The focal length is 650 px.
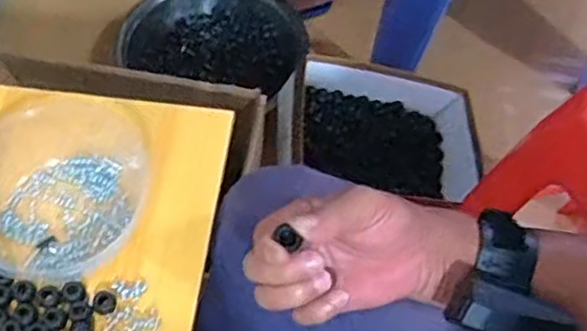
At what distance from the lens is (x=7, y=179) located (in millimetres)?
491

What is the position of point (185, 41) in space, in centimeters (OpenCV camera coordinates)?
(-19.9, -21.8, 115.9)

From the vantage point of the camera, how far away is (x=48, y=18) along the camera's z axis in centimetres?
121.6

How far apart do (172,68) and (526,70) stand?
62.0cm

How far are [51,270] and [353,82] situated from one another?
0.668 metres

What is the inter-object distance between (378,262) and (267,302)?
0.078 metres

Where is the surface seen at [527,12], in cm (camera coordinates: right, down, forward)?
(40.3, -26.6, 125.6)

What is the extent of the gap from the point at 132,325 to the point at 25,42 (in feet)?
3.018

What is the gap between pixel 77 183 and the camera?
493mm

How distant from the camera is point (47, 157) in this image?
50.5 centimetres

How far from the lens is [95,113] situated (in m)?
0.529

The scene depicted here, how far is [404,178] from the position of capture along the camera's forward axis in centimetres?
102.6

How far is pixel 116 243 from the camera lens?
0.469 meters

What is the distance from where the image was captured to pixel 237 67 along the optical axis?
118.5cm

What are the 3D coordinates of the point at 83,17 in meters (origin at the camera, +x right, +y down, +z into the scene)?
(-0.419, -0.290, 1.254)

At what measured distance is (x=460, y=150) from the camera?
108.7cm

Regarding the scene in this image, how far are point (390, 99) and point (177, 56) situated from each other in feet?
1.257
